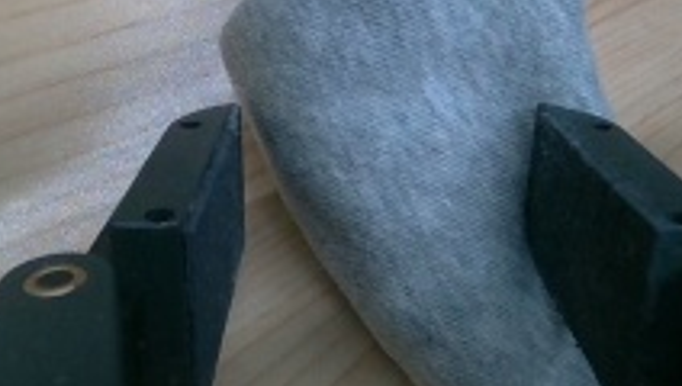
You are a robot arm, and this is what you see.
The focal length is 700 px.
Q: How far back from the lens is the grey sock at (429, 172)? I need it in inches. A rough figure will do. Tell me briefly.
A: The camera is separated from the grey sock at (429, 172) by 4 in.
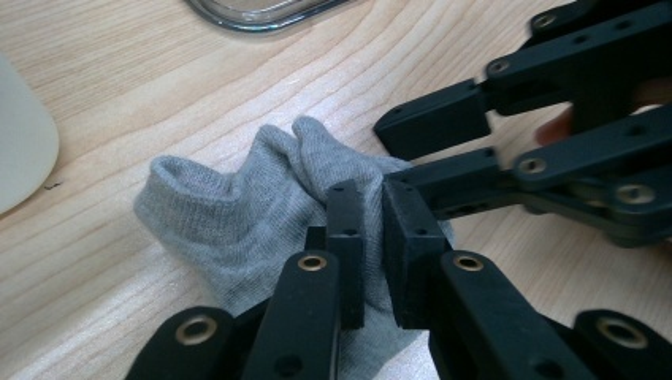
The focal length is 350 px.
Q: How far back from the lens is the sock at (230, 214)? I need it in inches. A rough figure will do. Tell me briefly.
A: The camera is separated from the sock at (230, 214) by 4 in.
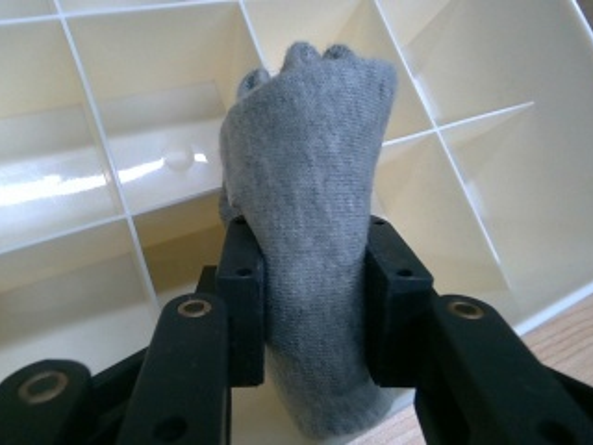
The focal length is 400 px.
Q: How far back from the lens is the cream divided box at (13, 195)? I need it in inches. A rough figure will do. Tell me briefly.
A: The camera is separated from the cream divided box at (13, 195) by 5 in.
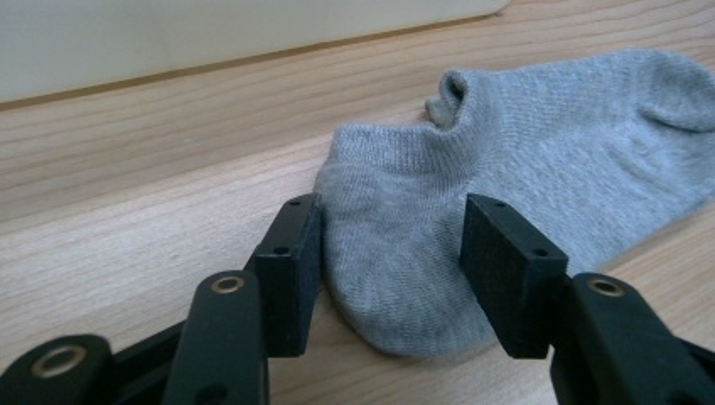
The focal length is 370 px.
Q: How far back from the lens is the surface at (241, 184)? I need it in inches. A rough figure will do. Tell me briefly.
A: The camera is separated from the surface at (241, 184) by 5 in.
